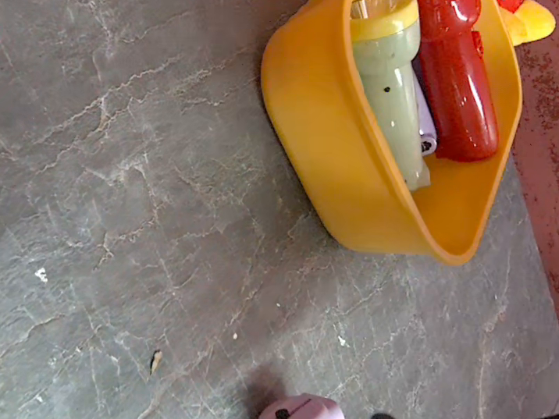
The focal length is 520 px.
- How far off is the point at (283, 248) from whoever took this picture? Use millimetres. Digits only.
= 318
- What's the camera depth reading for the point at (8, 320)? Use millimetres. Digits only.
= 180
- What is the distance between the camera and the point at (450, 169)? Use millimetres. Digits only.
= 409
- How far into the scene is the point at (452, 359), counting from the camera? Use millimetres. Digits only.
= 468
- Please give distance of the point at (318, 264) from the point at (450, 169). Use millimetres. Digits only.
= 127
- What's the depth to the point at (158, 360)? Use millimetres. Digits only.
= 235
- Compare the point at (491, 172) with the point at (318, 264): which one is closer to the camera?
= point at (318, 264)
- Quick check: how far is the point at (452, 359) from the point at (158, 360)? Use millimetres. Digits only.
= 294
